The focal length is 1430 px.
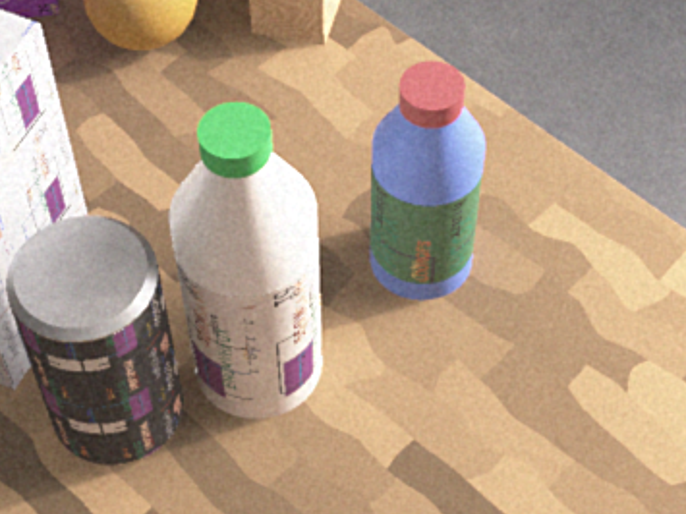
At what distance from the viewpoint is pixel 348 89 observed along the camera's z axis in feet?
2.728

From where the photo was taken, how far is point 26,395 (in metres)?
0.715

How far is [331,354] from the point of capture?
72.8 centimetres

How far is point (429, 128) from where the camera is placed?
652 millimetres

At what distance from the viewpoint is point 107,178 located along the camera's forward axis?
2.607ft

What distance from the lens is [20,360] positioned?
710 mm

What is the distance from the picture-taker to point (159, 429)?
0.681m

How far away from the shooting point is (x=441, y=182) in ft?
2.192
